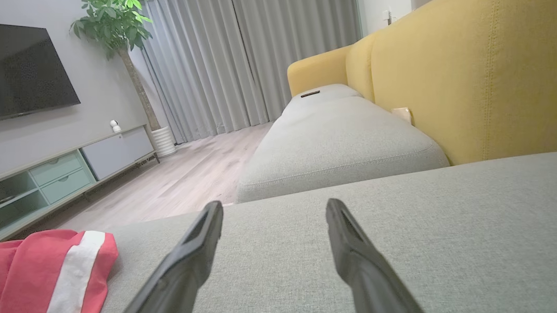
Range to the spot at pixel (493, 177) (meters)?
Roughly 0.362 m

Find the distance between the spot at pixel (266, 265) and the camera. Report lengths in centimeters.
Roughly 28.1 cm

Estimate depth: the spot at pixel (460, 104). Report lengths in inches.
Roughly 23.0 in

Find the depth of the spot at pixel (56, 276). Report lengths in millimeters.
Roughly 282 mm

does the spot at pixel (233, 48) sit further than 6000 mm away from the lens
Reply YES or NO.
NO

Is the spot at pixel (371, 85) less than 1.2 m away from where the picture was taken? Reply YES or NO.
NO

